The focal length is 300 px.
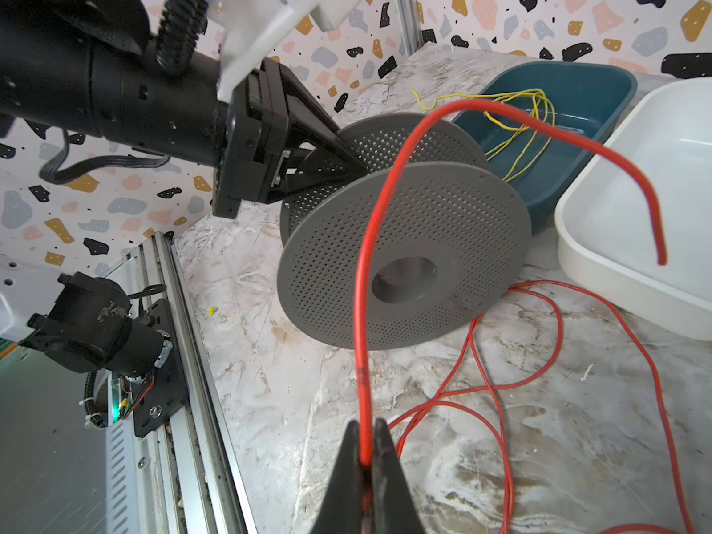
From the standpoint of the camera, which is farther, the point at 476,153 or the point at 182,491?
the point at 182,491

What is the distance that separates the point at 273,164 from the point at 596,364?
29.7cm

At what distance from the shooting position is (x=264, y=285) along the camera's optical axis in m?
0.450

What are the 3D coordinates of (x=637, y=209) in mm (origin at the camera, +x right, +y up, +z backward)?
(296, 56, -305)

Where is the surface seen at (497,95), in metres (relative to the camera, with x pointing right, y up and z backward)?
(0.189, 0.215, -0.392)

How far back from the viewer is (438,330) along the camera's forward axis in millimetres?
297

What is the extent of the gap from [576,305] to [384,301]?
19.1 centimetres

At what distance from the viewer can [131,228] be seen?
63.3cm

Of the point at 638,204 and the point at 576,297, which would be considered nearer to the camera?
the point at 576,297

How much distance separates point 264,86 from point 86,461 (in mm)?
483

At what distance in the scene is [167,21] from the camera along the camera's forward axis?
0.463 ft

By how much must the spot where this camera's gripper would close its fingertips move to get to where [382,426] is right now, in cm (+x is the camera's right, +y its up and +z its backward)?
(0.6, 0.5, 0.6)

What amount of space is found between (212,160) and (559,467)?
1.041ft

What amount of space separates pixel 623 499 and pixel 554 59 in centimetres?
60.1

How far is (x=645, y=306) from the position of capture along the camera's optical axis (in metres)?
0.233

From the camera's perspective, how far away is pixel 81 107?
0.146 meters

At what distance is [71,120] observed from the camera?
149mm

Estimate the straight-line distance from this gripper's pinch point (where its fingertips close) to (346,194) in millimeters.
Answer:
113

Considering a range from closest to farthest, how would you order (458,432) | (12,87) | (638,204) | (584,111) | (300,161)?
(12,87) → (300,161) → (458,432) → (638,204) → (584,111)

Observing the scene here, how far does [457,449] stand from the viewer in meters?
0.255

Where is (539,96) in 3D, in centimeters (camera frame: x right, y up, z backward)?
(24.9, 21.6, -39.7)

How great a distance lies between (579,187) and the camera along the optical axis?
0.275 m

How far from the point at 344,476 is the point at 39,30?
20.0 cm

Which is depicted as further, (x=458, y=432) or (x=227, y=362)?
(x=227, y=362)

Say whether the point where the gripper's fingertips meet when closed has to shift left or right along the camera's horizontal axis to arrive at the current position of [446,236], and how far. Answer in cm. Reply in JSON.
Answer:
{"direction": "right", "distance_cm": 6.0}

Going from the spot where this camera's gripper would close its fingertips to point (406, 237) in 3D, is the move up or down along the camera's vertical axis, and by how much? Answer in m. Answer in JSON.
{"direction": "up", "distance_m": 0.068}

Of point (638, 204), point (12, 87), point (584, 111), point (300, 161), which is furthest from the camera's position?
point (584, 111)
